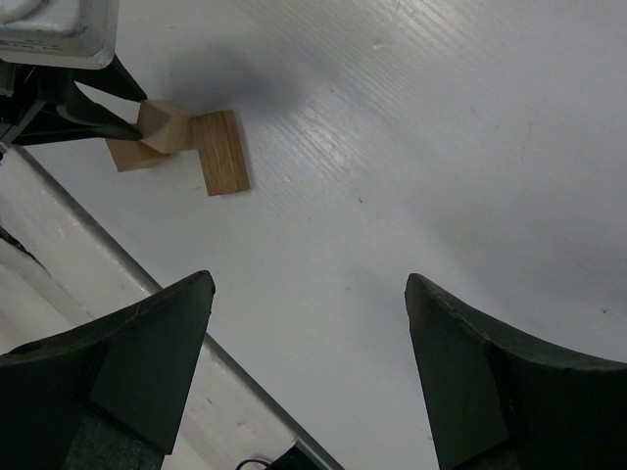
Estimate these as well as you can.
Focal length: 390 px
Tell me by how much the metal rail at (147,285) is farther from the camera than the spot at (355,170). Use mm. 101
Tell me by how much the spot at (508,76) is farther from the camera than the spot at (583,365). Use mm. 154
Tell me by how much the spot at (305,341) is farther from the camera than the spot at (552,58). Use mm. 111
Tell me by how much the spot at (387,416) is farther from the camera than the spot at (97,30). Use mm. 183
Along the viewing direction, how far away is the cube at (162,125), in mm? 274
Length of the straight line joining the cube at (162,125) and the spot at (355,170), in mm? 142
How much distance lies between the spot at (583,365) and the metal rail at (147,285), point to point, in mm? 368
